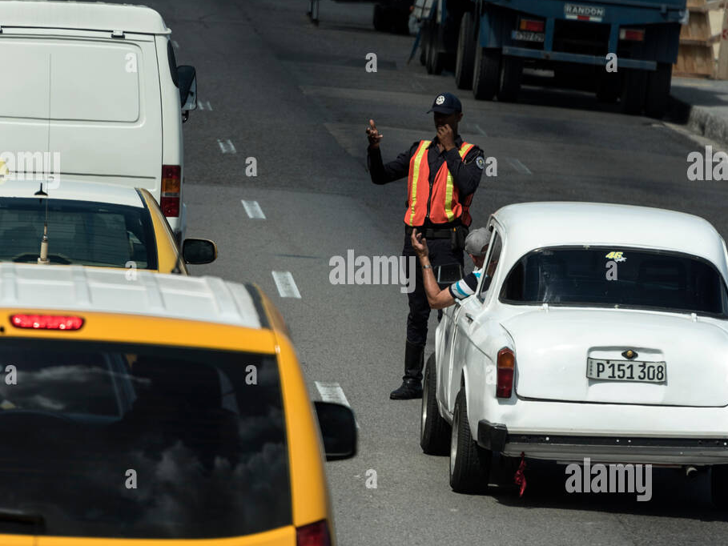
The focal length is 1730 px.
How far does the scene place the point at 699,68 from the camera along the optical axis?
3478cm

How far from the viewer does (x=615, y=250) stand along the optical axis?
31.0ft

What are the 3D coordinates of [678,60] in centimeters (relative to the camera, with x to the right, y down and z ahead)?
(644, -435, 3544)

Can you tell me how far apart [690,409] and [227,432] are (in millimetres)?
4976

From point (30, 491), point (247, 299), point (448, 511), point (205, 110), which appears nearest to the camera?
point (30, 491)

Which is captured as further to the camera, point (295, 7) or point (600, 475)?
point (295, 7)

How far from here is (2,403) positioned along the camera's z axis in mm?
4174

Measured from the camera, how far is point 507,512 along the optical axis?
9082 mm

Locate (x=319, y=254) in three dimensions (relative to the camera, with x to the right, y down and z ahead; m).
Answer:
(-0.44, -0.18, 16.92)

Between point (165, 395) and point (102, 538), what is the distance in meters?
0.38

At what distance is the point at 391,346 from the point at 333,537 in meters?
8.83

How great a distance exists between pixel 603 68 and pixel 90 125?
1781 cm

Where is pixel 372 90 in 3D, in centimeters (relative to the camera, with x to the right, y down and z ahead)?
(15, -317, 3015)

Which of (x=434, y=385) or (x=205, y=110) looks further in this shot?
(x=205, y=110)

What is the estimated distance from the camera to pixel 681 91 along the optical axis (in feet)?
105

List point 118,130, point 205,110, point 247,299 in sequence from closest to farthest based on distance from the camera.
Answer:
point 247,299, point 118,130, point 205,110

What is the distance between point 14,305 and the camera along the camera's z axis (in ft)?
14.3

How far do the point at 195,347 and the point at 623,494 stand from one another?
5555 millimetres

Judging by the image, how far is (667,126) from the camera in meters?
29.0

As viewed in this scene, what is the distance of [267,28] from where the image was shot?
40.4 metres

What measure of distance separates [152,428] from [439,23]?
93.4 feet

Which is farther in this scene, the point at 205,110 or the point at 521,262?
the point at 205,110

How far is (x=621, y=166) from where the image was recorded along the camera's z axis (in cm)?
2385
